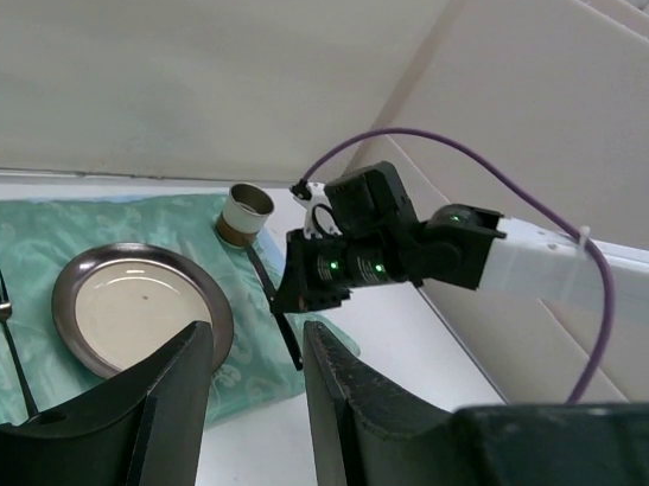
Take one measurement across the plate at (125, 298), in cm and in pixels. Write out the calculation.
Physical span: about 21.5 cm
Opposite edges: (54, 315), (226, 301)
Span in pixels = sqrt((226 - 54)^2 + (315 - 301)^2) = 173 px
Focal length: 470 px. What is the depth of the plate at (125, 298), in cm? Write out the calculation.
Depth = focal length * physical span / span in pixels = 470 * 21.5 / 173 = 58.4 cm
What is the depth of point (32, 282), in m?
0.54
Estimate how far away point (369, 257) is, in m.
0.47
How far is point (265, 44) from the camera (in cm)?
71.9
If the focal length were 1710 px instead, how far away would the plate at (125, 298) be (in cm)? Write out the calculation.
Depth = focal length * physical span / span in pixels = 1710 * 21.5 / 173 = 212.5 cm
